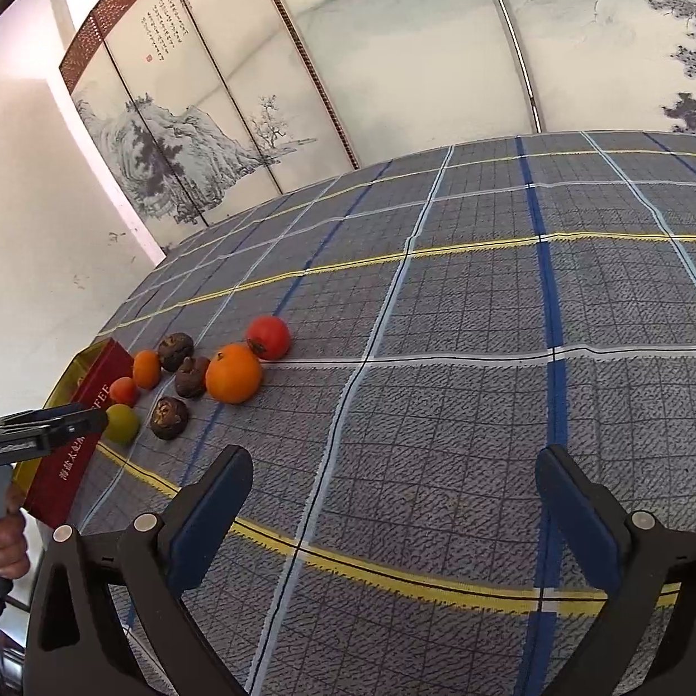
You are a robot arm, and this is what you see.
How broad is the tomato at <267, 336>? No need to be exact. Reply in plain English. The estimated width of the tomato at <267, 336> is 29mm.
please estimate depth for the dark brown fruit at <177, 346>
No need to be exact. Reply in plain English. Measured from the camera, the dark brown fruit at <177, 346> is 274mm away.
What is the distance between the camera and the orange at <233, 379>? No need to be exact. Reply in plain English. Relative to the camera, the orange at <233, 379> sits at a depth of 197mm.
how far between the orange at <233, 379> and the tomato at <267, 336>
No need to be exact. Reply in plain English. A string stretched from the orange at <233, 379> to the tomato at <267, 336> would measure 37mm.
